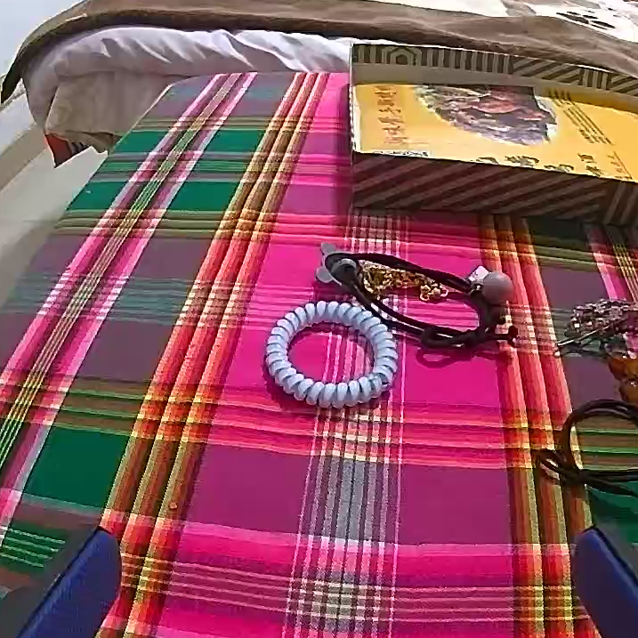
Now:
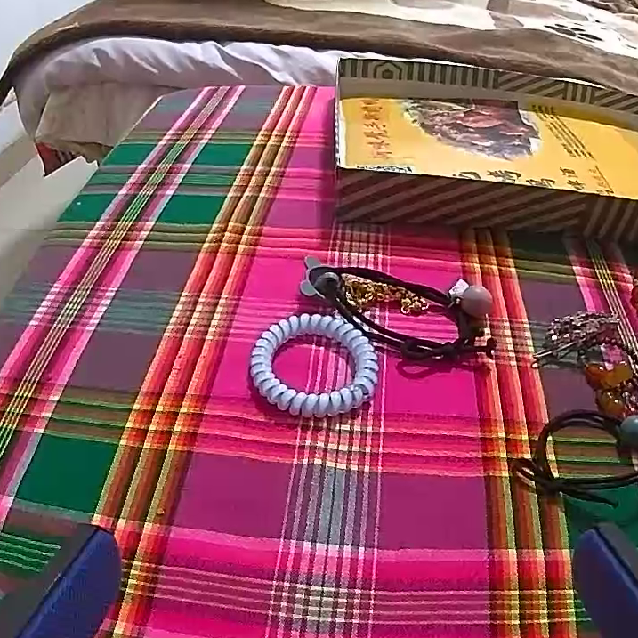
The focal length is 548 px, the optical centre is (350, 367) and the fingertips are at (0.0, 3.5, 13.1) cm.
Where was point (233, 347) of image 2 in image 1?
[247, 336]
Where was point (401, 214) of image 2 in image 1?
[418, 200]
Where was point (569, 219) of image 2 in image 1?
[588, 205]
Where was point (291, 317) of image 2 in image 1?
[307, 304]
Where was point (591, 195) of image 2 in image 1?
[610, 181]
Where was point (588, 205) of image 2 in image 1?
[608, 191]
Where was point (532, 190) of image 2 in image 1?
[551, 176]
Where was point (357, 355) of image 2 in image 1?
[375, 343]
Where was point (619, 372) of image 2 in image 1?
out of view
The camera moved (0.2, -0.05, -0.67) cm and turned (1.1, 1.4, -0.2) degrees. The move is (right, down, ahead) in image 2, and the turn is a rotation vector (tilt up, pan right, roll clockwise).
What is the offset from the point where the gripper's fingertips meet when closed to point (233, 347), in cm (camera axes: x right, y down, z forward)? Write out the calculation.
In image 1: (247, 336)
Lens distortion: small
With the camera's turn undone = (247, 336) rotated by (-1.1, -1.4, 0.2) degrees = (233, 346)
Parallax in y = 346 - 347 = -1 px, too small to triangulate
Depth by eye ≈ 23.8 cm
Right of the camera = (x - centre x) × depth / focal length = (233 - 350) × 23.8 / 548 = -5.1 cm
Down from the camera = (y - centre y) × depth / focal length = (347 - 367) × 23.8 / 548 = -0.9 cm
From the fingertips = (right, down, depth) - fingertips = (-5.1, -0.9, 23.8) - (0.0, 3.5, 13.1) = (-5.1, -4.4, 10.7) cm
Between the fingers? no
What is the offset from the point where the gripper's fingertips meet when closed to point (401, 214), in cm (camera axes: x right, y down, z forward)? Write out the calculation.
In image 1: (418, 200)
Lens distortion: small
With the camera's turn undone = (418, 200) rotated by (-1.1, -1.4, 0.2) degrees = (405, 212)
Parallax in x = 405 - 401 = 4 px, too small to triangulate
Depth by eye ≈ 30.3 cm
Right of the camera ≈ 2.9 cm
Down from the camera ≈ -8.7 cm
From the fingertips = (right, down, depth) - fingertips = (2.9, -8.7, 30.3) - (0.0, 3.5, 13.1) = (2.9, -12.2, 17.2) cm
Between the fingers? no
